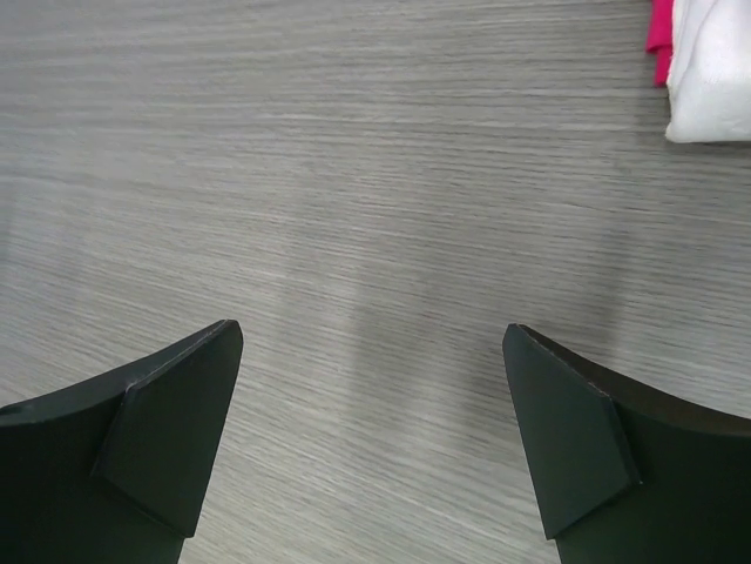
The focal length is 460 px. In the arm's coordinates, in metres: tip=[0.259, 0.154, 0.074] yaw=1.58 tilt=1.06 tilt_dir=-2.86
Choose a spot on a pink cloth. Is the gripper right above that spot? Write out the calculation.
Pink cloth: pixel (661, 24)
Where the gripper would land: (426, 338)
Offset right in the image ≈ 0.094 m
Offset up in the image ≈ 0.113 m
Image right, in the arm's axes = (cos(yaw), sin(yaw)) = (cos(1.58), sin(1.58)) = (-0.009, 1.000)
Image up, in the arm's axes = (-sin(yaw), cos(yaw)) = (-1.000, -0.009)
Move = offset right × image right + offset up × image up = 0.094 × (-0.009, 1.000) + 0.113 × (-1.000, -0.009) = (-0.114, 0.093) m
Target = tip + move = (0.259, 0.154) + (-0.114, 0.093) = (0.145, 0.247) m
Distance to move = √((-0.114)² + 0.093²) = 0.147 m
Lined up (within 0.02 m)? 0.147 ≥ 0.02, so no
